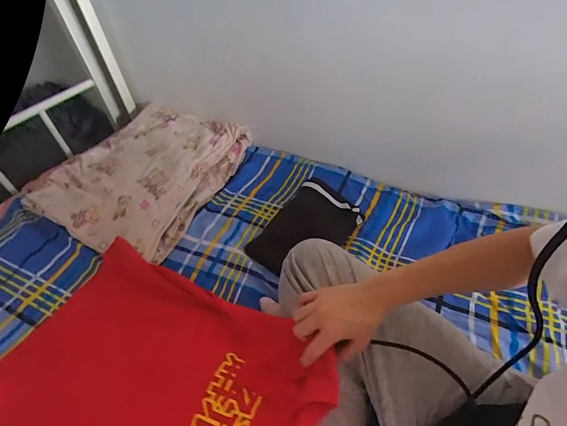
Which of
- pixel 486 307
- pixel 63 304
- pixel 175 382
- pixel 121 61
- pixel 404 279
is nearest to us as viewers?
pixel 404 279

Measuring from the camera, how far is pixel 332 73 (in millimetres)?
517

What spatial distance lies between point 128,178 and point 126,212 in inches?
4.79

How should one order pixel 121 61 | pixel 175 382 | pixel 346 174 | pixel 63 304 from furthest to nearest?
1. pixel 121 61
2. pixel 346 174
3. pixel 63 304
4. pixel 175 382

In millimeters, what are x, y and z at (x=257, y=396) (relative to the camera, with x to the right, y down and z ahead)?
(-39, 276, 478)

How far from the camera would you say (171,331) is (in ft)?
1.95

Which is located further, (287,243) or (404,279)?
(287,243)

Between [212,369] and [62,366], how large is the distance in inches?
10.80

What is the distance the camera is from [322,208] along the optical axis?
2.517 feet

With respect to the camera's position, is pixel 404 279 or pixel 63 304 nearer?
pixel 404 279

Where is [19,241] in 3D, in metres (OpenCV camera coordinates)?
(-0.639, 0.069, 0.768)

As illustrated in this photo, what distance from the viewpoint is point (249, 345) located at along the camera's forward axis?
1.769 ft

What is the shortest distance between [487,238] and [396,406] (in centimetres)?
26.1

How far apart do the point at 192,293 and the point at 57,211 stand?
0.44 m

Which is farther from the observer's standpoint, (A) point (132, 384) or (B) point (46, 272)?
(B) point (46, 272)

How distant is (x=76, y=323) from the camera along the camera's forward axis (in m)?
0.63

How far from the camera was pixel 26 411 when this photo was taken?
511 mm

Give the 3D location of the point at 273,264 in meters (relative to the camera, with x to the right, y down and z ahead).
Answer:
(-0.023, 0.119, 0.732)

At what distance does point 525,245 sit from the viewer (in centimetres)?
40.4

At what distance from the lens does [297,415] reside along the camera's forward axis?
405 mm

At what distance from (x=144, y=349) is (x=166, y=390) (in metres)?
0.09

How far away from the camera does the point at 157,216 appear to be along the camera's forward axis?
756 millimetres

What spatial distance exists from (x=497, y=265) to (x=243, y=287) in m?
0.46
